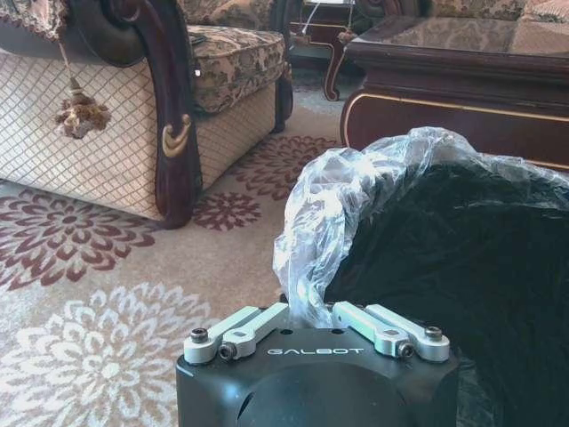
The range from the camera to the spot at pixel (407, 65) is 693 millimetres.
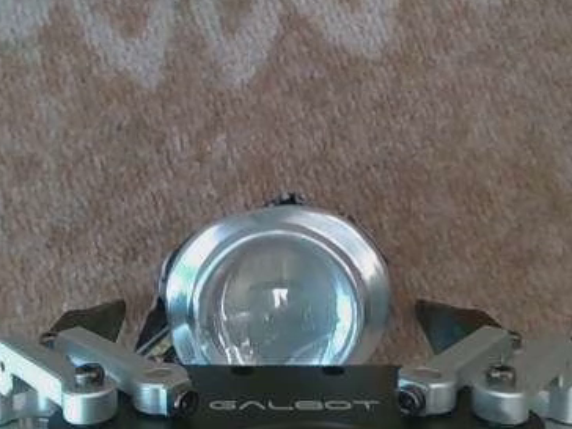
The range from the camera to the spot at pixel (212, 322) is 203 millimetres.
